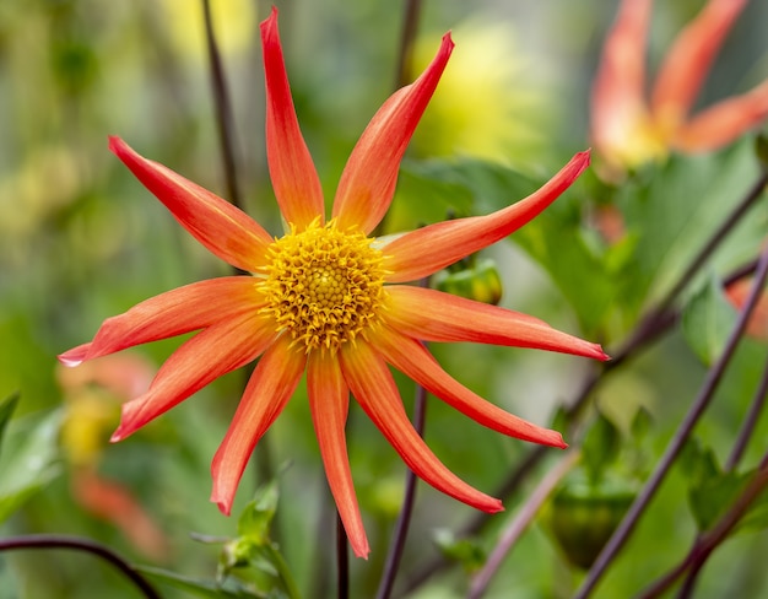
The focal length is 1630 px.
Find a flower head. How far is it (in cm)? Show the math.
Location: (329, 301)
Opposite edges: (60, 356), (598, 345)
Apparent size = sqrt((598 - 60)**2 + (356 - 345)**2) = 538 px
Real size ~ 9.1 cm
Distance = focal length * real size / apparent size = 1630 * 9.1 / 538 = 27.6 cm
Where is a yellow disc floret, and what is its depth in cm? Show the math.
Location: (323, 285)
Opposite edges: (309, 350), (334, 222)
Apparent size = sqrt((334 - 309)**2 + (350 - 222)**2) = 130 px
Real size ~ 2.3 cm
Distance = focal length * real size / apparent size = 1630 * 2.3 / 130 = 28.8 cm
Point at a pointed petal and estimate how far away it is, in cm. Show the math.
Location: (475, 322)
Opposite edges: (389, 305), (607, 356)
Apparent size = sqrt((607 - 389)**2 + (356 - 305)**2) = 224 px
Real size ~ 3.8 cm
Distance = focal length * real size / apparent size = 1630 * 3.8 / 224 = 27.7 cm
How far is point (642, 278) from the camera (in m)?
0.390
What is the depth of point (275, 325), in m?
0.284
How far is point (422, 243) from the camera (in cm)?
28.1
